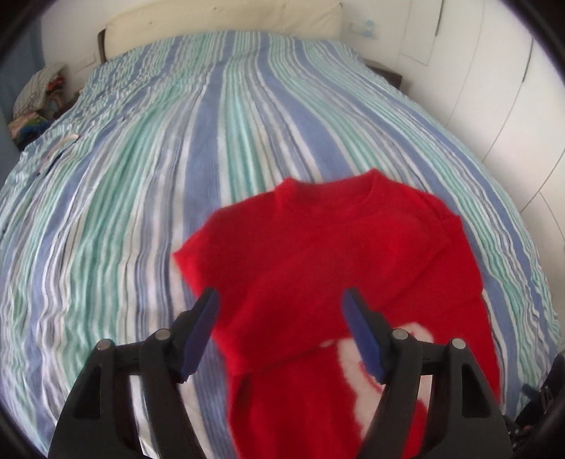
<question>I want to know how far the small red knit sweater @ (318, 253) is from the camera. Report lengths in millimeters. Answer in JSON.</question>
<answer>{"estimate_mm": 234}</answer>
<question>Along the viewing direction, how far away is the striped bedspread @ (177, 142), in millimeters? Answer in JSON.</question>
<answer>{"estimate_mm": 352}</answer>
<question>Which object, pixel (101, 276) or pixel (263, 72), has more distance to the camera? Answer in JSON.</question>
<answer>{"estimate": "pixel (263, 72)"}</answer>
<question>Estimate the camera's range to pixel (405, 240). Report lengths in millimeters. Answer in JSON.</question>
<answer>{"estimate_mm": 245}</answer>
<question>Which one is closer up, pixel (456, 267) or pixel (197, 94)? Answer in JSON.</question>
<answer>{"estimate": "pixel (456, 267)"}</answer>
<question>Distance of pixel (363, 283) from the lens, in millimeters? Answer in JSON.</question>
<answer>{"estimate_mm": 215}</answer>
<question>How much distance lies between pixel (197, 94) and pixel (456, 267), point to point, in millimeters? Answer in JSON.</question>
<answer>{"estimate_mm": 733}</answer>
